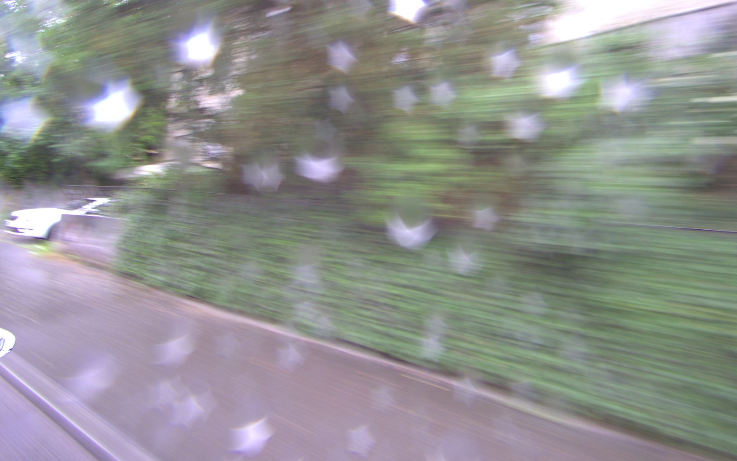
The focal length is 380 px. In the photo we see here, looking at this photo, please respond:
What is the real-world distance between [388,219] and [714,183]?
4.21 meters

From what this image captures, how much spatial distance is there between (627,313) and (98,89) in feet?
19.1

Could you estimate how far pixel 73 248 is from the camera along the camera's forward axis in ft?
27.9

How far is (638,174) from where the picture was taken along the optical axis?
9.65 feet

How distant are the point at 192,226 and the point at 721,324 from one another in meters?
6.62

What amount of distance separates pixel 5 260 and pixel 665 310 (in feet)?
36.1

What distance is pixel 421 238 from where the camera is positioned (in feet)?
14.8

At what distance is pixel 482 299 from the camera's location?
3.86m

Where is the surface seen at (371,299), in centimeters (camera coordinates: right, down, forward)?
(2, 66, 449)

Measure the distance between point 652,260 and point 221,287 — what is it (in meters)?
5.38

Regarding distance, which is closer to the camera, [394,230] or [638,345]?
[638,345]

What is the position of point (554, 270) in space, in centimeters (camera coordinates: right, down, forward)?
(177, 28, 363)

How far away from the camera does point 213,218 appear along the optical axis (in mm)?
6147

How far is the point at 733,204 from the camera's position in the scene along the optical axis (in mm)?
4305

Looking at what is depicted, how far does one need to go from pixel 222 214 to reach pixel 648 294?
5.62 metres

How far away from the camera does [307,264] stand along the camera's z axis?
16.3ft

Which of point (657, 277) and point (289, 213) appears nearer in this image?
point (657, 277)

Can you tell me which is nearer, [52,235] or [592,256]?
[592,256]

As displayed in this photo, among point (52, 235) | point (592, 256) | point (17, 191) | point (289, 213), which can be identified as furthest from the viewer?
point (17, 191)

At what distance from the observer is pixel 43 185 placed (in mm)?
15490

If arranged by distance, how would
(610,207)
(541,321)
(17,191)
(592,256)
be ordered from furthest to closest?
(17,191) → (541,321) → (592,256) → (610,207)

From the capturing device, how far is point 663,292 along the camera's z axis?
318cm

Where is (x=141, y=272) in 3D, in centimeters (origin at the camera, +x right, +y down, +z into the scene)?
(-399, 54, 661)
